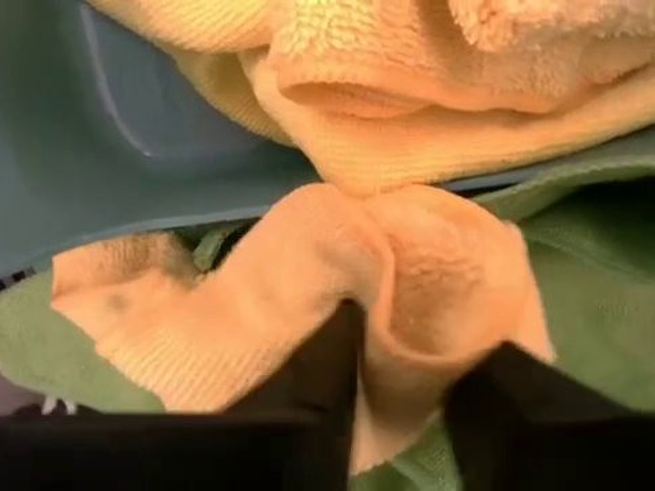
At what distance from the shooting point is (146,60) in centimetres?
19.2

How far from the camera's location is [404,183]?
0.113 meters

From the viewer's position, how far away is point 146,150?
19.5 cm

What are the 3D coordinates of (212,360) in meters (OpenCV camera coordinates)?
(-0.028, 0.028, 0.109)

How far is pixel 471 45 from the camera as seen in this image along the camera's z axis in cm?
9.6

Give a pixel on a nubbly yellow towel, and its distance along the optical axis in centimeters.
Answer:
(392, 278), 8.6 centimeters

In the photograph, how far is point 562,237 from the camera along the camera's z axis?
0.121 metres

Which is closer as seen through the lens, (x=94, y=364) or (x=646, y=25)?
(x=646, y=25)

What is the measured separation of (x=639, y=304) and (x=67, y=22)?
24.6cm

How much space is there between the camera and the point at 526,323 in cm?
8.4

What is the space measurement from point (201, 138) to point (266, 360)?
125mm

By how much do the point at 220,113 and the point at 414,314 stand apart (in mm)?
142

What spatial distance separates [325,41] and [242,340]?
0.070 meters

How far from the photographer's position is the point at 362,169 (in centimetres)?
11.3

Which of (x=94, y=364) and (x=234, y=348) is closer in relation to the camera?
(x=234, y=348)

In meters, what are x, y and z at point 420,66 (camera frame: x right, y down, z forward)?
(0.021, -0.040, 0.096)

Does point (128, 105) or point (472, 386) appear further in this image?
point (128, 105)

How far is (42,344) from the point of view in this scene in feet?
0.710
